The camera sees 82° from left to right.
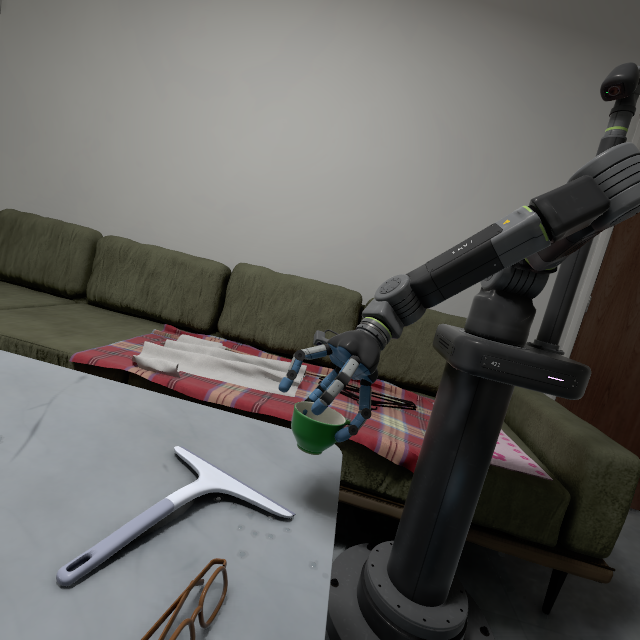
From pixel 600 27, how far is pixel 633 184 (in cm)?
201.6

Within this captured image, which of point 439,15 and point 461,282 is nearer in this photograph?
point 461,282

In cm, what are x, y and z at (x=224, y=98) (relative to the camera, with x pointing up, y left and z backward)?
(122.8, 53.0, -203.7)

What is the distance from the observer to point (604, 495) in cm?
107.2

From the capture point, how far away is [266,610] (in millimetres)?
406

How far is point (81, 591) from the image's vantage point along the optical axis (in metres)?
0.380

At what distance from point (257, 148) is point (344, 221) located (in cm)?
63.4

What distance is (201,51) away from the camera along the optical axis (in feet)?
6.628

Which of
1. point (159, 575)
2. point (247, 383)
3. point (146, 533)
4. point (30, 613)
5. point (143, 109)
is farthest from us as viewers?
point (143, 109)

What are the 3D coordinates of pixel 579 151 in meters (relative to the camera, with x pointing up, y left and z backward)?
(0.862, -1.328, -1.879)

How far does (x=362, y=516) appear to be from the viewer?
1.462m

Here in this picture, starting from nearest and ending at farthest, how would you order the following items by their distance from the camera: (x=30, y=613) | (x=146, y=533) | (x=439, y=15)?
1. (x=30, y=613)
2. (x=146, y=533)
3. (x=439, y=15)

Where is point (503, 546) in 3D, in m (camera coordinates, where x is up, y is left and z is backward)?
(-0.690, -0.559, -1.118)

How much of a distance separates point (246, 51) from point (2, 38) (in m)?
1.459

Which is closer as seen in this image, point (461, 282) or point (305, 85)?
point (461, 282)

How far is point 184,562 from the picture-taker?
1.448 feet

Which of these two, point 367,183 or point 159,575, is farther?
point 367,183

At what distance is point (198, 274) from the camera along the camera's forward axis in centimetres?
189.6

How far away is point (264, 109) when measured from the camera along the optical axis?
2021mm

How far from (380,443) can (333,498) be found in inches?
21.03

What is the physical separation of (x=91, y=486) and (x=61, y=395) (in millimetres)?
324

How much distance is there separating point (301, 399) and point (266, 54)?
185.7 cm

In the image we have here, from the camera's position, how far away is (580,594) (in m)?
1.316
